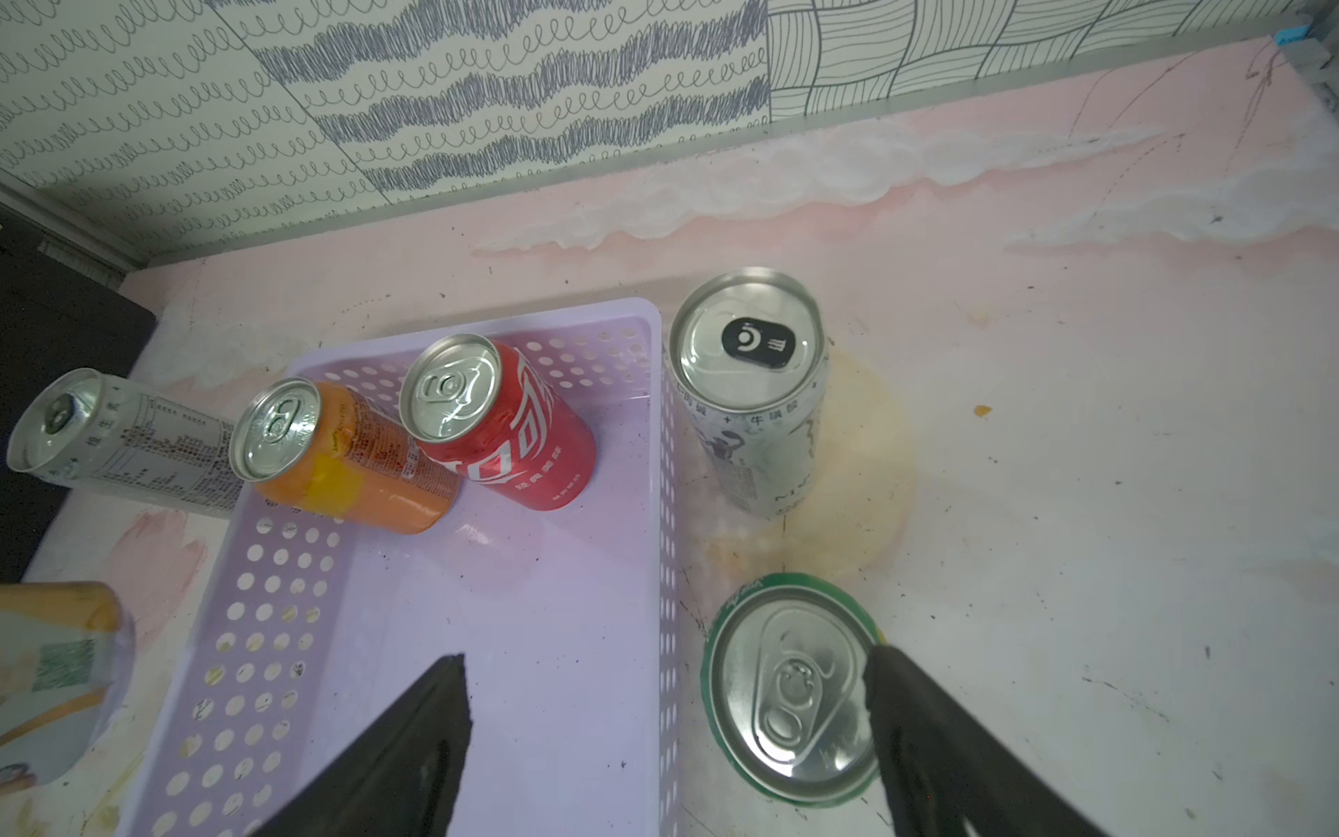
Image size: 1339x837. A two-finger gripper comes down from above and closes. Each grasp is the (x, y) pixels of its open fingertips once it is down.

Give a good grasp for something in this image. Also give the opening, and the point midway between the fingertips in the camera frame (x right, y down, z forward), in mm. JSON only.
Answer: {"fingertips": [[658, 399], [850, 365]], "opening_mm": 76, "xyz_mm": [35, -10, 188]}

